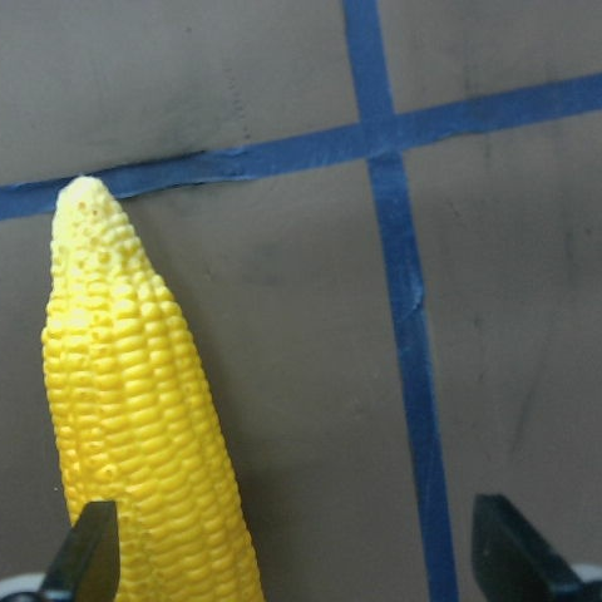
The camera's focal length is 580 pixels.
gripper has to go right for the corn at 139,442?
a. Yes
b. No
b. No
